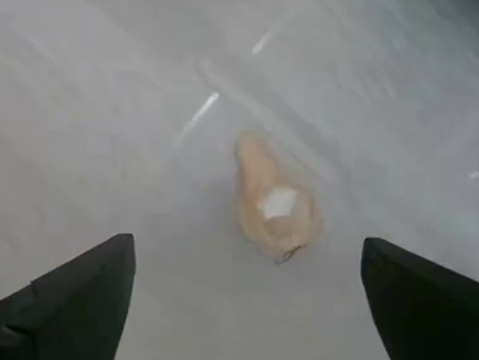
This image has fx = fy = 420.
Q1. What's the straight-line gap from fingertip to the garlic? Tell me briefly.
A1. Measured at the fingertips, my distance to the garlic is 133 millimeters.

